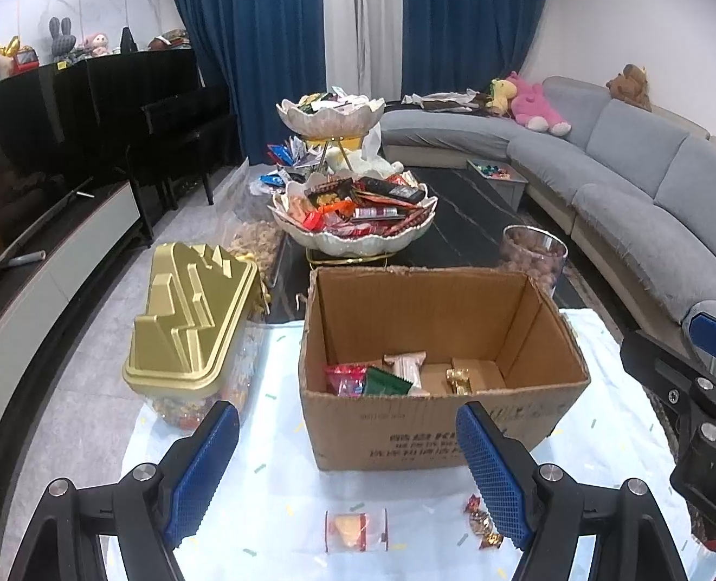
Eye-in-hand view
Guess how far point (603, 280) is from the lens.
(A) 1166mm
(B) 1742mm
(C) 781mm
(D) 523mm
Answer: A
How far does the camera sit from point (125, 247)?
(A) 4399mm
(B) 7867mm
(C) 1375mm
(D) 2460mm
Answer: C
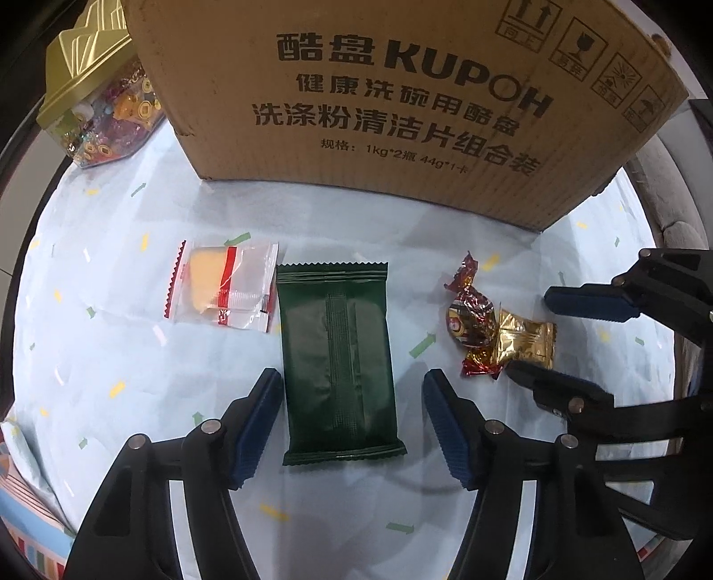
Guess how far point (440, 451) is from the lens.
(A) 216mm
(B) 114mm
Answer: B
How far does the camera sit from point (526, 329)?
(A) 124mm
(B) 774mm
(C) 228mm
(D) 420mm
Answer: A
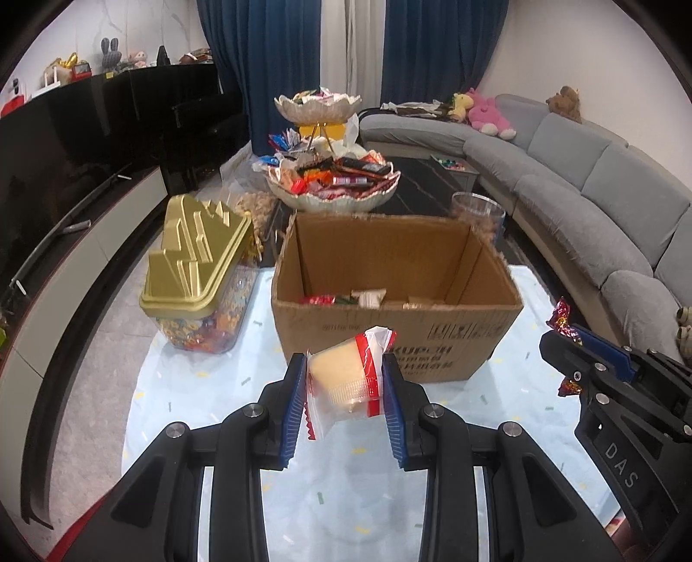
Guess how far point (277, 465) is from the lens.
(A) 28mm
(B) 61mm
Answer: B
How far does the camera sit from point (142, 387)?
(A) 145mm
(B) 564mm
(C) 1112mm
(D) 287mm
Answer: D
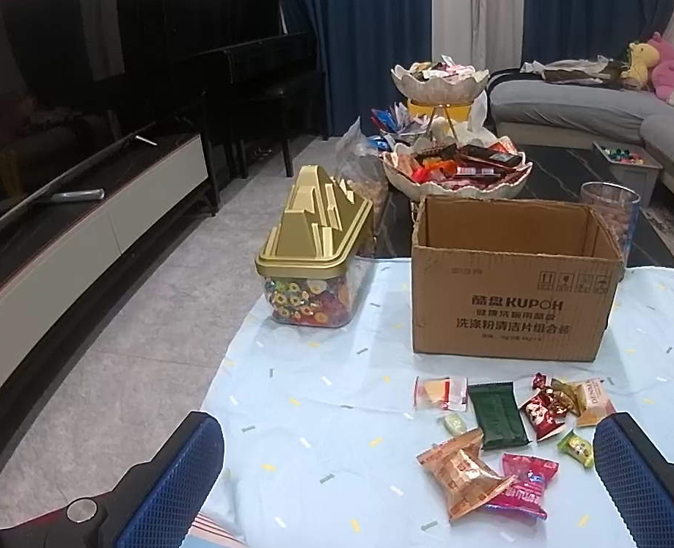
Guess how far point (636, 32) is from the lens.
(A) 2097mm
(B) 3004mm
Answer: A
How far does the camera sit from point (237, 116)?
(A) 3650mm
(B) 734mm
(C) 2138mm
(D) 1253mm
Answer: C
